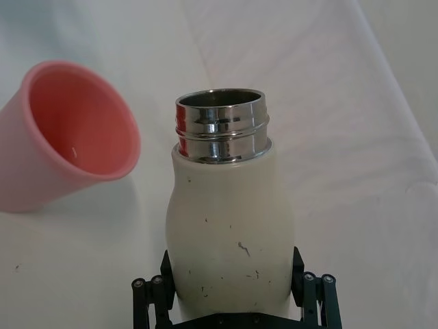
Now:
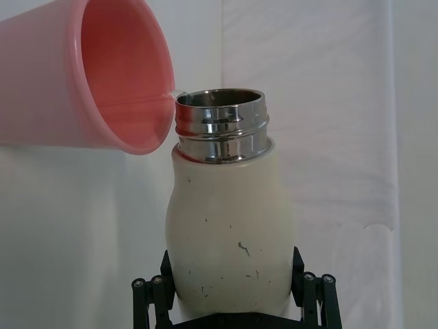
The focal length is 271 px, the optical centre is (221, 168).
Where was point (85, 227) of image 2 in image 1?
[119, 265]
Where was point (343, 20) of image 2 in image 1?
[305, 10]
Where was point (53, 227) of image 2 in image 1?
[90, 270]
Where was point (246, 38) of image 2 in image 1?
[226, 61]
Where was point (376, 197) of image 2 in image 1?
[405, 157]
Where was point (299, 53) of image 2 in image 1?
[276, 54]
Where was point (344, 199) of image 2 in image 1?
[373, 171]
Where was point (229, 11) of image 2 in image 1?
[204, 45]
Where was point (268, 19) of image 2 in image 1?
[239, 38]
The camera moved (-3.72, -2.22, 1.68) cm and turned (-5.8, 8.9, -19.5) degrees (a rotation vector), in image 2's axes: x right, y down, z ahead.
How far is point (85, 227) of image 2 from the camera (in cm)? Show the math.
Match in image 1: (119, 265)
Lens distortion: small
Corrected for the turn = (119, 265) rotated by (5.8, -8.9, 19.5) degrees = (47, 193)
Disparity in x = 47 - 85 = -38 px
Pixels from centre = 47 - 221 = -174 px
Depth = (focal length * move right - pixels from centre * move ahead) / disparity = (271 * (-3.72) - (-174) * 1.68) / (-38) = (-1008.12 - (-292.32)) / (-38) = -715.8 / (-38) = 18.8 cm
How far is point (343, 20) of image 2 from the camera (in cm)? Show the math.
Match in image 1: (305, 10)
Lens distortion: small
Corrected for the turn = (305, 10) rotated by (5.8, -8.9, 19.5) degrees = (317, 12)
Disparity in x = 317 - 343 = -26 px
Pixels from centre = 317 - 221 = 96 px
Depth = (focal length * move right - pixels from centre * move ahead) / disparity = (271 * (-3.72) - 96 * 1.68) / (-26) = (-1008.12 - 161.28) / (-26) = -1169.4 / (-26) = 45.0 cm
